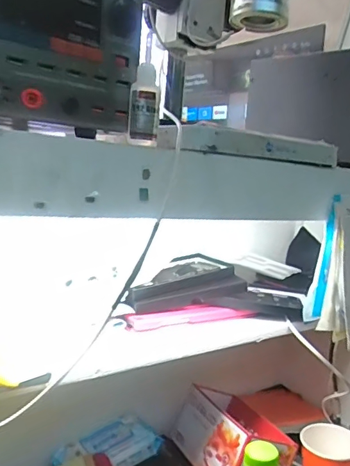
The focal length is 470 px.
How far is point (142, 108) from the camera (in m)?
0.39
